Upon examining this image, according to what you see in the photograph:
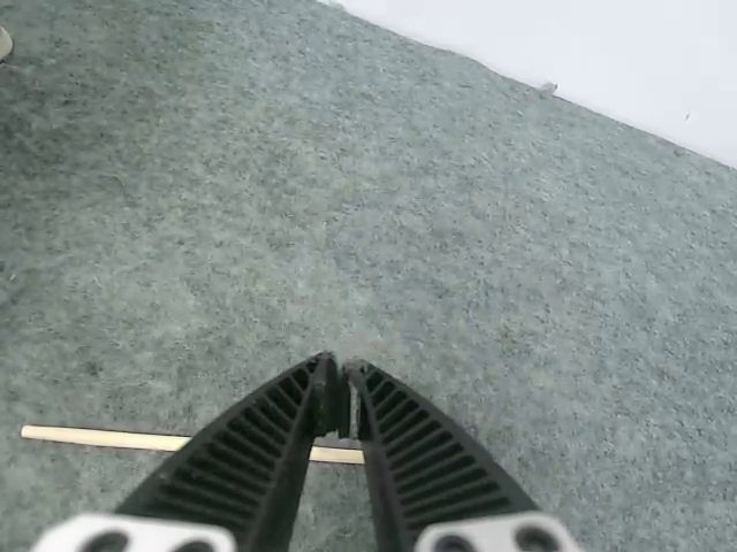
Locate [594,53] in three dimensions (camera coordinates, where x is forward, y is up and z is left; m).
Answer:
(0.384, 0.160, -0.169)

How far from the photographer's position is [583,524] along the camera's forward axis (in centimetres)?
22.5

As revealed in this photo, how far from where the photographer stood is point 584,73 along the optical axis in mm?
395

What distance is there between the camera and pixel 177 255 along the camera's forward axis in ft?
0.805

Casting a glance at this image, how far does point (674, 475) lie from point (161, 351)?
243 millimetres

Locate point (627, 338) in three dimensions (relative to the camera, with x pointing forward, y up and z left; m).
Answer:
(0.288, -0.036, -0.144)

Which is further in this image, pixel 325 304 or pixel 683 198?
pixel 683 198

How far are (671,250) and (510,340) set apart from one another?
153 millimetres

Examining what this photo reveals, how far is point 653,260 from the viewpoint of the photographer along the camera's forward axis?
32.9 centimetres

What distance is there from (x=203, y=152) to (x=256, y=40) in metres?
0.111

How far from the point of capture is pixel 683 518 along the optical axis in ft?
0.782

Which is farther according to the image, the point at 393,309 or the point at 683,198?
the point at 683,198

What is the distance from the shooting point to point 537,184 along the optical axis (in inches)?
13.37

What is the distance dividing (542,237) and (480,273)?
56mm

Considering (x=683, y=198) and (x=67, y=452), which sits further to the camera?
(x=683, y=198)

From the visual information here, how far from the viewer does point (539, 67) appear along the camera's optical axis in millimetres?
397

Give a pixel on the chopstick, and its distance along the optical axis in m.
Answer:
[104,438], 0.197 m

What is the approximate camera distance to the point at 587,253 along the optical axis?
317 millimetres
